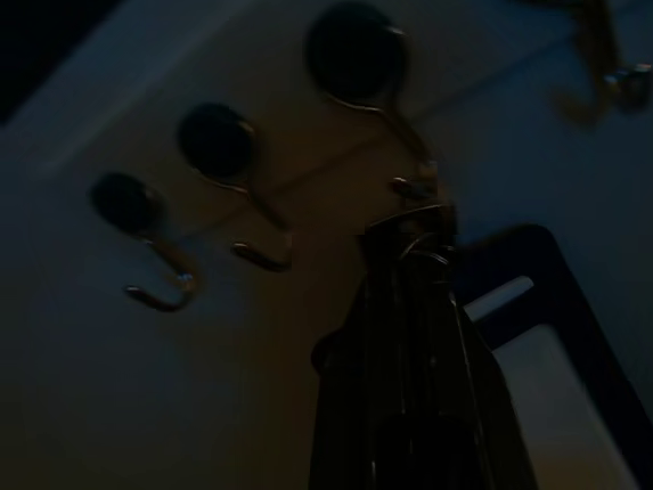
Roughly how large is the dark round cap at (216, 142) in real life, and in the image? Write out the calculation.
True size ~ 1.8 cm
Edge pixels: (198, 106), (232, 174)
Apparent size = sqrt((232 - 198)**2 + (174 - 106)**2) = 76 px
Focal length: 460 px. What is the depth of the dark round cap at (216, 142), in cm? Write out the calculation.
Depth = focal length * true size / apparent size = 460 * 1.8 / 76 = 10.9 cm
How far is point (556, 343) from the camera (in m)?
0.11
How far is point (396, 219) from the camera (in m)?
0.11
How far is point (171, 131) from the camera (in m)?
0.12
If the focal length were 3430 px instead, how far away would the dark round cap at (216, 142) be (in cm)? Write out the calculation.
Depth = focal length * true size / apparent size = 3430 * 1.8 / 76 = 81.2 cm
